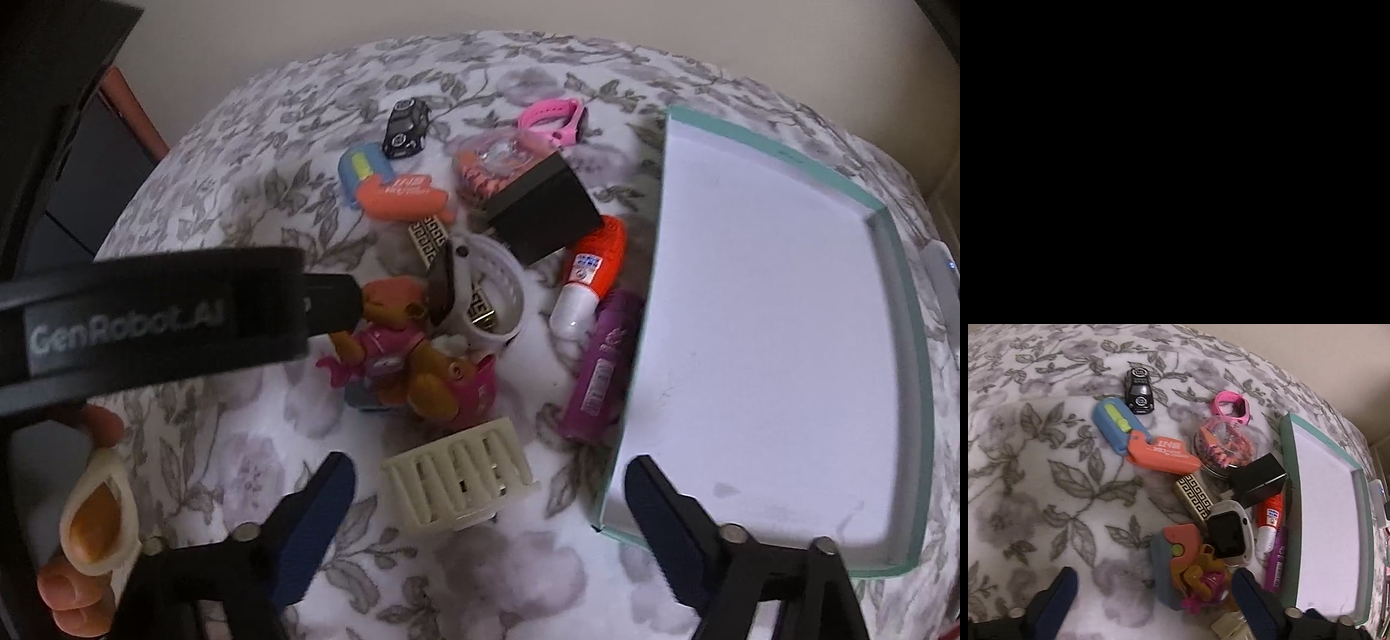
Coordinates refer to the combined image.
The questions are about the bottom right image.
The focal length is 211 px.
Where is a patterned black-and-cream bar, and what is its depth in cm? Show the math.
Location: (1193, 496)
Edges: (1184, 505), (1205, 491)
Apparent span = sqrt((1205 - 1184)^2 + (505 - 491)^2) = 25 px
True span ≈ 2.3 cm
Distance = focal length * true span / apparent span = 211 * 2.3 / 25 = 19.4 cm
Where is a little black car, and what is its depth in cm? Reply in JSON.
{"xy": [1139, 390], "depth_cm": 20.9}
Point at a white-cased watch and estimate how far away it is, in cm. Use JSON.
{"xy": [1230, 532], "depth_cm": 16.2}
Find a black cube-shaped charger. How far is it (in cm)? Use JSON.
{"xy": [1259, 479], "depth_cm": 17.3}
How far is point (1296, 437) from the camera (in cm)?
26.3
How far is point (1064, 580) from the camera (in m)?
0.093
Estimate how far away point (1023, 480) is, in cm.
18.1
